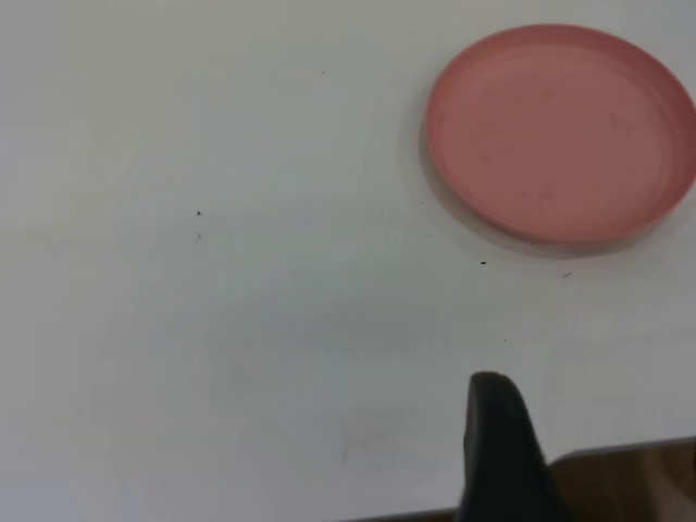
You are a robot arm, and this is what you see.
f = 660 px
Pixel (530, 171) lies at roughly 493mm from the camera.
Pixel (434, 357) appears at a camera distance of 434mm.
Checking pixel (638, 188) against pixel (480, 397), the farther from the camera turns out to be pixel (638, 188).
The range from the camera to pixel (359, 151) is 509mm.
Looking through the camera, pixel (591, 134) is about 507mm away.
